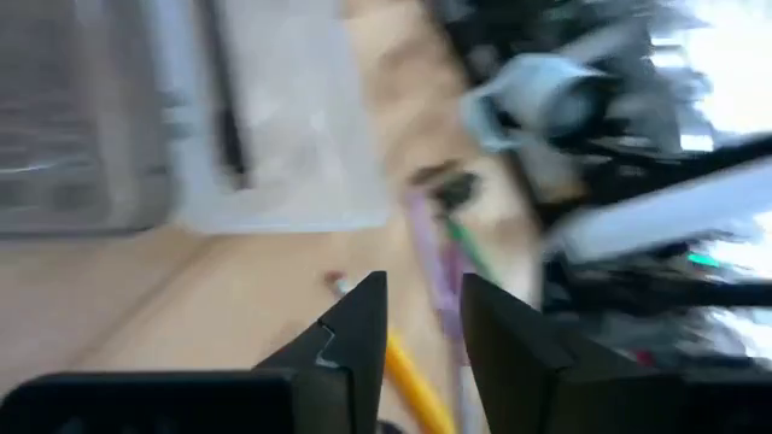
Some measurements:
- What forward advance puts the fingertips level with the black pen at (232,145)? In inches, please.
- 3.6 inches
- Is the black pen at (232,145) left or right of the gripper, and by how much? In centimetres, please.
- 8.6 centimetres left
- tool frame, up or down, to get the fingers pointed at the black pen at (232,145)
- up
